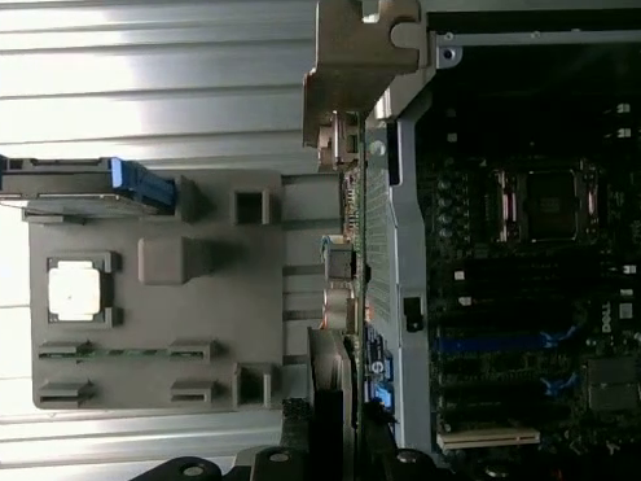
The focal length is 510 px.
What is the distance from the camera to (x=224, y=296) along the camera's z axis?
445 mm

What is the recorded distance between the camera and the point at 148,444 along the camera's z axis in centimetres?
44.4

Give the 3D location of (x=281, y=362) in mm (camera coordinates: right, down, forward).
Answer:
(-35, 108, 448)

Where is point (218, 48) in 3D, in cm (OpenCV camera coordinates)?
(-9.1, -16.9, 45.5)

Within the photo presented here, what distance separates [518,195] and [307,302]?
204mm

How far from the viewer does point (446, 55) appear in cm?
29.4

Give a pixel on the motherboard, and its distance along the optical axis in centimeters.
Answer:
(545, 271), 44.2 centimeters

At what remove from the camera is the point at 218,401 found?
43.7 cm

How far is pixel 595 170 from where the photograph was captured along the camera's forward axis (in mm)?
445

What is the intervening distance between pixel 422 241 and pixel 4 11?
0.425 metres

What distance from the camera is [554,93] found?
43.6 cm

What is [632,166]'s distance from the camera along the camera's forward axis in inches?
17.71

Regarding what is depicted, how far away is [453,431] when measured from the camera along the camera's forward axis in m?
0.436

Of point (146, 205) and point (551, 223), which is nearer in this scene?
point (146, 205)

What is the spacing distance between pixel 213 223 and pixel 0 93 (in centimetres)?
22.0

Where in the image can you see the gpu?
[342, 271]

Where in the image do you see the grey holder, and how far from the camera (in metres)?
[209, 307], 0.444 metres

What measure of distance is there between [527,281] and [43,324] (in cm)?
41.9

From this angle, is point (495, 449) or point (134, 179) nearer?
point (134, 179)
